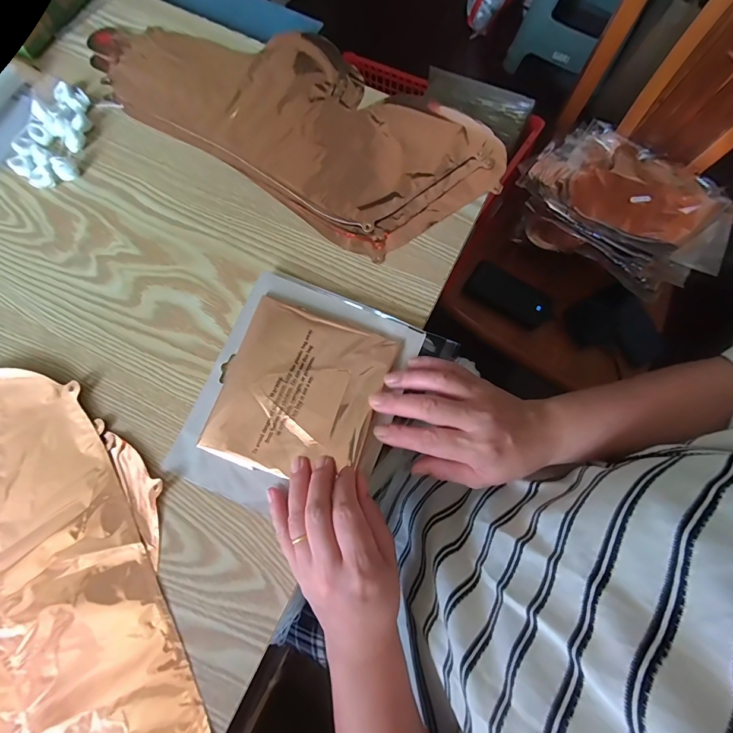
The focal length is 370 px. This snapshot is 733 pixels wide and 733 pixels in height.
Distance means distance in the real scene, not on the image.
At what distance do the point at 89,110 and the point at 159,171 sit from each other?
113mm

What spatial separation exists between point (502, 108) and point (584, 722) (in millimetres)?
852

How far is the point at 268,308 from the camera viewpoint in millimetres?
338

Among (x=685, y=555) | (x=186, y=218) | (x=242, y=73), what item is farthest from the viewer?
(x=242, y=73)

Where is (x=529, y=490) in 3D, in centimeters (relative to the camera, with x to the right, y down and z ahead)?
(13.6, 10.4, 31.2)

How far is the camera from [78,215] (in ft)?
1.239

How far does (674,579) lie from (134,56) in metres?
0.670

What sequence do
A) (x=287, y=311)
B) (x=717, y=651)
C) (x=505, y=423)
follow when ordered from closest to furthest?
(x=717, y=651)
(x=505, y=423)
(x=287, y=311)

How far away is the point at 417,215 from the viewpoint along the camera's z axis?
1.263ft

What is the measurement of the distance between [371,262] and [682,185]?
27.38 inches

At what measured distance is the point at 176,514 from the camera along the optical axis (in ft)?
0.996

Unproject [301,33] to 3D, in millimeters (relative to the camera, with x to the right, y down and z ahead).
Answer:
(-81, -415, 465)

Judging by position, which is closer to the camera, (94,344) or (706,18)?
(94,344)

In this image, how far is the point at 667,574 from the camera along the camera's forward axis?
0.185 metres

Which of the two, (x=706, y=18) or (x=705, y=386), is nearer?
(x=705, y=386)

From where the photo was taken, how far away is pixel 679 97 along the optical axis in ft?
2.157

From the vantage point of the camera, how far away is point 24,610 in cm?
28.5

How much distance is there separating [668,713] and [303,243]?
39.0 cm

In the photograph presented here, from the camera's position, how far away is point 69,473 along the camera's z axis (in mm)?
307

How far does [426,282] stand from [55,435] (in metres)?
0.355

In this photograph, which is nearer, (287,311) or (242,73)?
(287,311)

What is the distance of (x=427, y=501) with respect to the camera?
1.241 ft

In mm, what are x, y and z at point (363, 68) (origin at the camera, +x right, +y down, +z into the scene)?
(-7, -646, 809)
